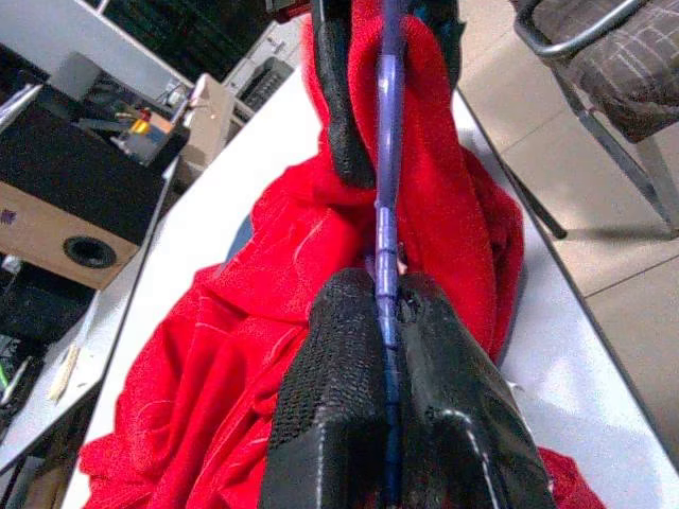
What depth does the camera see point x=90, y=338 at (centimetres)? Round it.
93 centimetres.
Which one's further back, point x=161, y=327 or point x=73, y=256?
Point x=73, y=256.
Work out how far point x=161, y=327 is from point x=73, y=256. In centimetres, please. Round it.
89 centimetres.
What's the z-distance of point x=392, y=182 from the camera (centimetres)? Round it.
10 centimetres.
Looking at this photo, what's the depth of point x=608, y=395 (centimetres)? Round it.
19 centimetres.
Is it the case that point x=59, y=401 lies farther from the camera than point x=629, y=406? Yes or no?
Yes.
